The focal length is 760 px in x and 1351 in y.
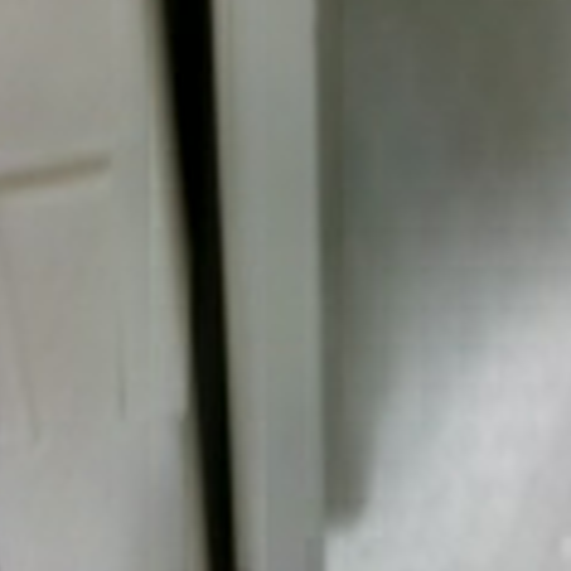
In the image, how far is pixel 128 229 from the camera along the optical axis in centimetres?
7.4

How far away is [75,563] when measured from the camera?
0.080 metres

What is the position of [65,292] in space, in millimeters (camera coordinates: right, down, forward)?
(-22, 0, 74)

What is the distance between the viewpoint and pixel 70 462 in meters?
0.078

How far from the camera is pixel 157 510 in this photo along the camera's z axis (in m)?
0.081

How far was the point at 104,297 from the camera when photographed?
74mm

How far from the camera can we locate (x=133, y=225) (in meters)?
0.074

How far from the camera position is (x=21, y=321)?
7.4 cm

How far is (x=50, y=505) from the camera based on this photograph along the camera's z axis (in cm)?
7.9

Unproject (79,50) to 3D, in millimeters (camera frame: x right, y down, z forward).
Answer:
(-19, -12, 70)

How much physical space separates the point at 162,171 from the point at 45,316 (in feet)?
0.046

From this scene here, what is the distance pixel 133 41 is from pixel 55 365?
0.065ft

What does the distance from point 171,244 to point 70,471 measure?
0.017 meters

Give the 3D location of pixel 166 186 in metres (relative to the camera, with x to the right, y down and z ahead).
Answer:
(-0.012, -0.005, 0.074)

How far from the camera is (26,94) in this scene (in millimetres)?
70
